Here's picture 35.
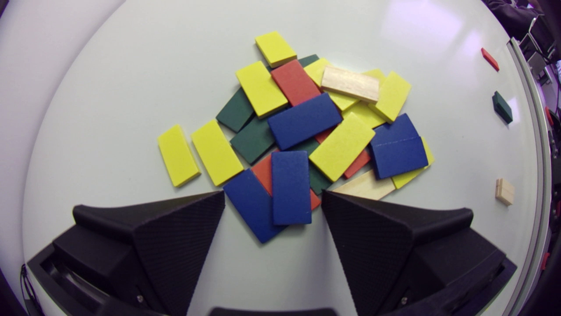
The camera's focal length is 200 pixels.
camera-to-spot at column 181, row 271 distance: 65 mm
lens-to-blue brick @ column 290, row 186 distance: 110 mm
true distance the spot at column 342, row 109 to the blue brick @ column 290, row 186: 58 mm
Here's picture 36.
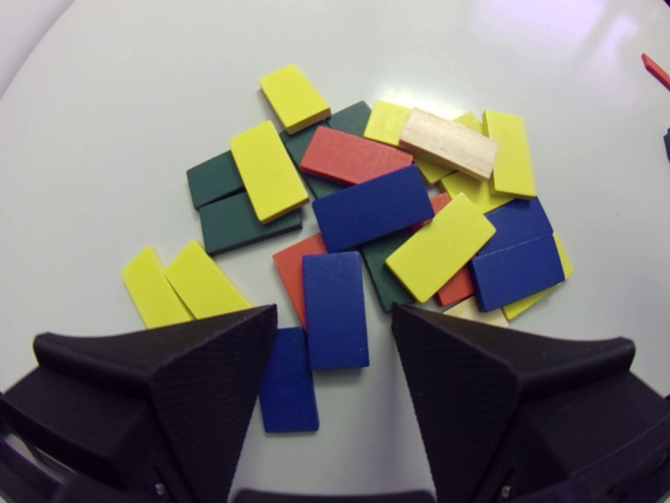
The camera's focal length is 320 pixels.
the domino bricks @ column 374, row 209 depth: 115 mm
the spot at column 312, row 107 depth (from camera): 128 mm
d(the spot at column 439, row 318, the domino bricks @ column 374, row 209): 46 mm
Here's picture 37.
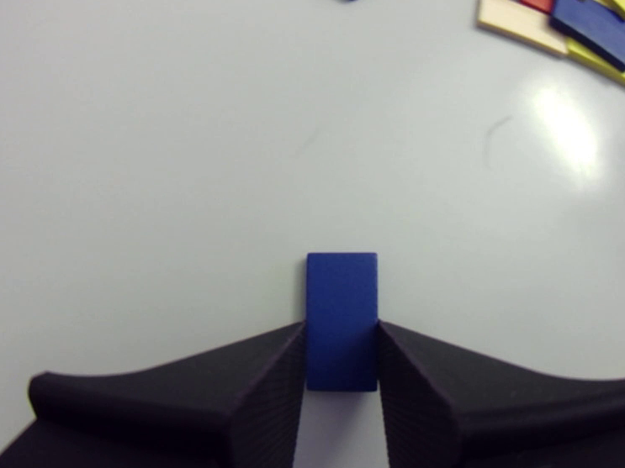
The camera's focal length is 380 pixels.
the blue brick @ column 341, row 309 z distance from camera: 125 mm
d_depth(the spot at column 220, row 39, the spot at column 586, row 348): 29 mm
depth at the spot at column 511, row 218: 115 mm
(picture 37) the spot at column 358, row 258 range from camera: 125 mm
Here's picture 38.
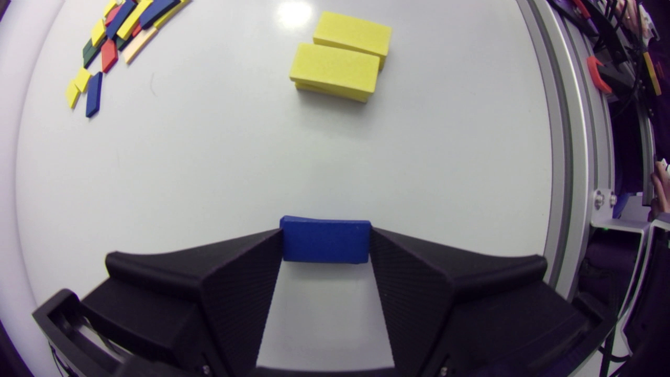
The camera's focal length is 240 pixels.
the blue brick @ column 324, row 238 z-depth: 132 mm
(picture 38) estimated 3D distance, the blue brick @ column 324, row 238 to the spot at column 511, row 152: 139 mm
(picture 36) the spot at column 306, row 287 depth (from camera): 114 mm
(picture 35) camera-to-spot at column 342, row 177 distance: 117 mm
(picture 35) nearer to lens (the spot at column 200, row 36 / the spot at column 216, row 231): the spot at column 216, row 231
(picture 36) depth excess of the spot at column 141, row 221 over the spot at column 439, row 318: 38 mm
